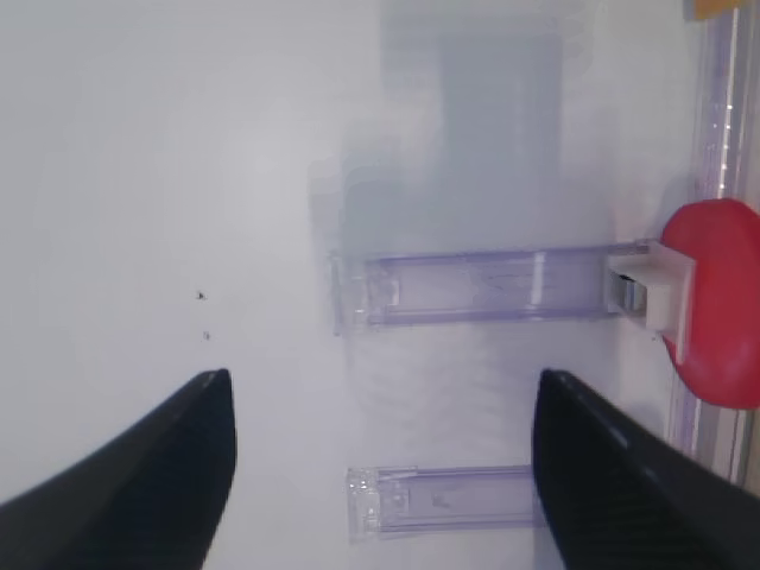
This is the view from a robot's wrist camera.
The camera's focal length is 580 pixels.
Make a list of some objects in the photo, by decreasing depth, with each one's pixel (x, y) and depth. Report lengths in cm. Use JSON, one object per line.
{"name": "clear plastic tube", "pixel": [386, 501], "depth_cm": 30.3}
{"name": "clear plastic tube", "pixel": [557, 283], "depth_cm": 27.5}
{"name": "white plastic bracket", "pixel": [653, 289], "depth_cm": 23.1}
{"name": "red round object", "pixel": [721, 366], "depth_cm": 21.5}

